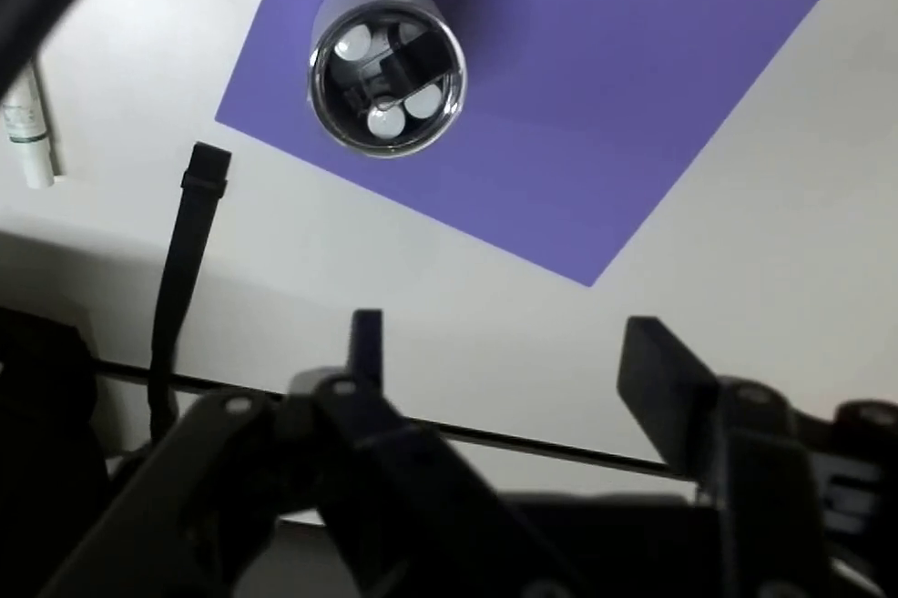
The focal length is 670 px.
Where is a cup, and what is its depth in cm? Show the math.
Location: (387, 62)
Opposite edges: (307, 85), (448, 27)
Apparent span = √((448 − 307)² + (85 − 27)²) = 152 px
Actual span ≈ 7.9 cm
Distance from the camera = focal length × actual span ÷ apparent span = 670 × 7.9 ÷ 152 = 34.8 cm
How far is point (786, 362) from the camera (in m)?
0.627
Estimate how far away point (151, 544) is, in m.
0.083
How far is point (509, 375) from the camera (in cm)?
61.4
